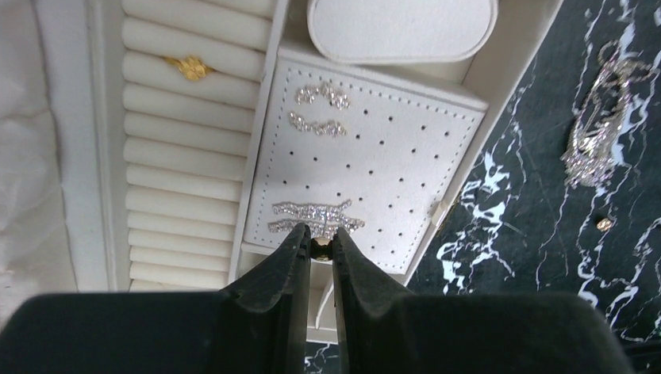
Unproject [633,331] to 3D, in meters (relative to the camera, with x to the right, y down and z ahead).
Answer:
(0.355, 0.170, 0.400)

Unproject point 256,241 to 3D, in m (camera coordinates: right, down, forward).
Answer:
(-0.041, 0.030, 0.190)

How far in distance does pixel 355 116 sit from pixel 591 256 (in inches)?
12.24

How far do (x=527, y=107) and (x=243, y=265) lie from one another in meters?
0.22

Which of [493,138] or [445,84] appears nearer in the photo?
[445,84]

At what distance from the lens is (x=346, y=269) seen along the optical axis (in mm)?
92

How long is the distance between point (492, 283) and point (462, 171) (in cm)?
21.9

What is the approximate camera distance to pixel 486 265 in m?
0.32

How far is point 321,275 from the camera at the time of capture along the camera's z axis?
207 millimetres

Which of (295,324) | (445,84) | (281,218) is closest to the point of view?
(295,324)

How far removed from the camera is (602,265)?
0.34 metres

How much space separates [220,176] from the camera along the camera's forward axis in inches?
6.87

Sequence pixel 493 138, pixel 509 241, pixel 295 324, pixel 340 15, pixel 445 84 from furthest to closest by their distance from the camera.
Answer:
pixel 509 241 → pixel 493 138 → pixel 445 84 → pixel 340 15 → pixel 295 324

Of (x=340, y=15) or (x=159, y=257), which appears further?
(x=159, y=257)

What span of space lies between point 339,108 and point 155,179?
0.328 feet

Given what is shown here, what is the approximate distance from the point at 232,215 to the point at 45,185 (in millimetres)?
82

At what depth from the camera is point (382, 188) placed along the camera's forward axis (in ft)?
0.57

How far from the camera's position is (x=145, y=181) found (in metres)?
0.17

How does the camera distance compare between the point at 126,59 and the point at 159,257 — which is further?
the point at 159,257

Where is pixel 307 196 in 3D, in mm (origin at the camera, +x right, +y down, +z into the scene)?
(-12, 5, 177)

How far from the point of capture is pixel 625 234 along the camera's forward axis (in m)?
0.32

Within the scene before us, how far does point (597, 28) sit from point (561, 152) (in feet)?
0.29

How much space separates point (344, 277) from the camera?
0.285 feet
